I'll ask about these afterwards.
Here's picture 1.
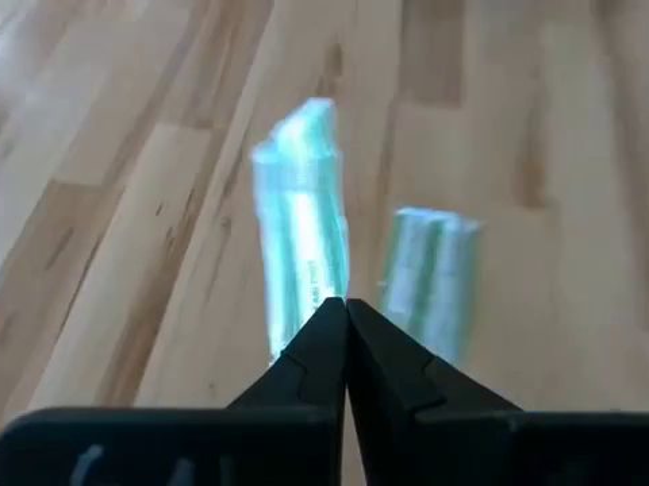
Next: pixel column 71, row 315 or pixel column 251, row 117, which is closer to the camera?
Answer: pixel column 71, row 315
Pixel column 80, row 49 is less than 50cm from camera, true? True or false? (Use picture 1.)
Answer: true
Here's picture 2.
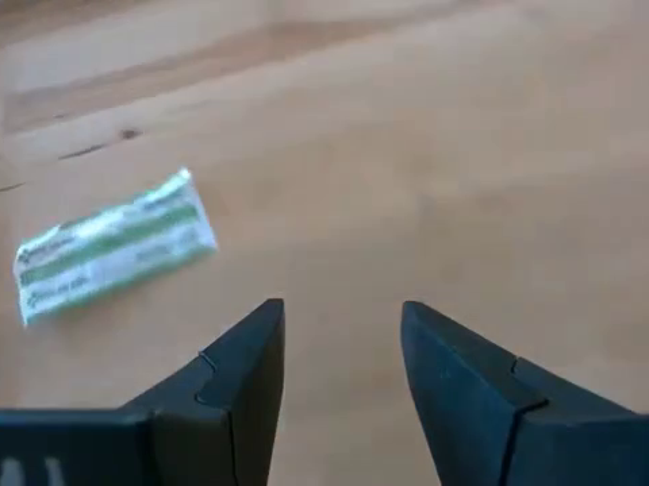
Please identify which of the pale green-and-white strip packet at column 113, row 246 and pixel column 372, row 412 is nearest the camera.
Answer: pixel column 372, row 412
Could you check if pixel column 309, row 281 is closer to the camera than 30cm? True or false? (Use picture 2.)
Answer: true
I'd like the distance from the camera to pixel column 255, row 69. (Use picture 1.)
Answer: 27.6cm
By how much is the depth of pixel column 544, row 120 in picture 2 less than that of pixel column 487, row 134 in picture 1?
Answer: 6.4cm
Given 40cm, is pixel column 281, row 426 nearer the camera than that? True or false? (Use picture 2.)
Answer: true
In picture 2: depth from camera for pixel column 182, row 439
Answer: 3.8cm
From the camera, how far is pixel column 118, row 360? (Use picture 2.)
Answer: 18.3cm
